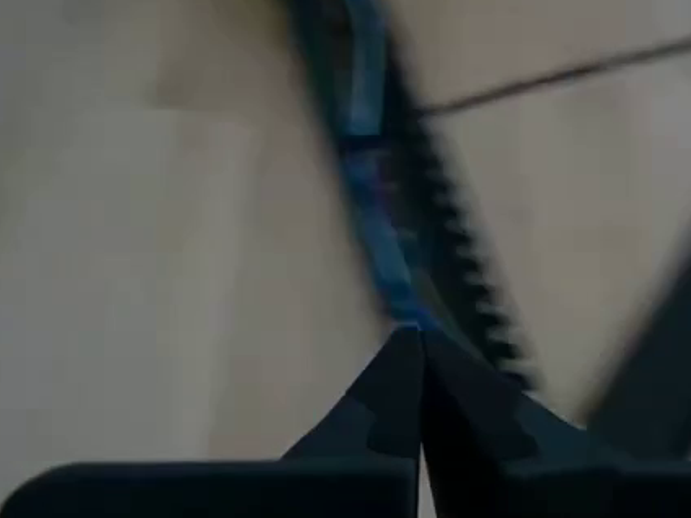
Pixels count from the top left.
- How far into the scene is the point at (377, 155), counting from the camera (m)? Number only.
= 0.288
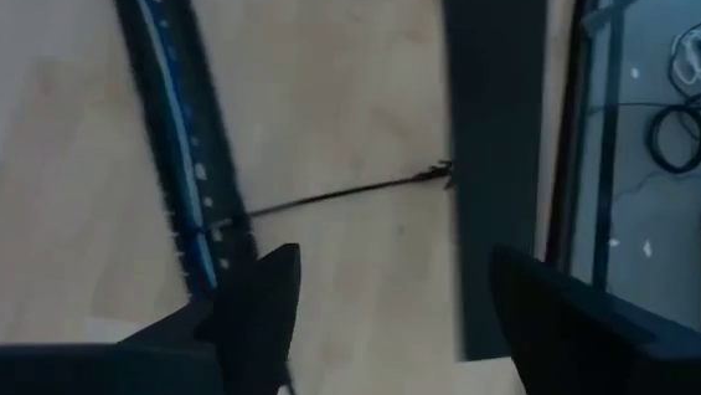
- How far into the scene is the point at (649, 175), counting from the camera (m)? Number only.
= 1.599
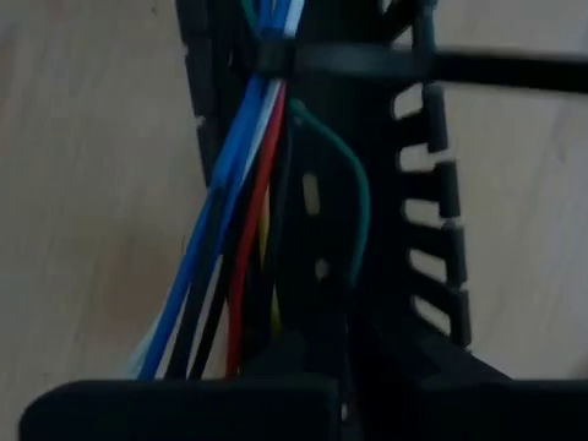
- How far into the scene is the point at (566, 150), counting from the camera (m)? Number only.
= 0.134
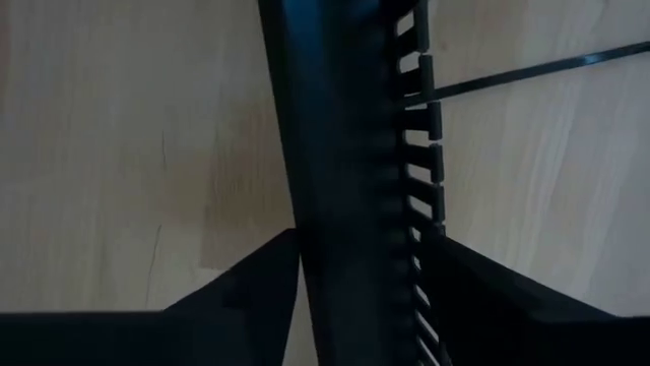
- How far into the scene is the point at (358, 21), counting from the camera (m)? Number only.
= 0.120
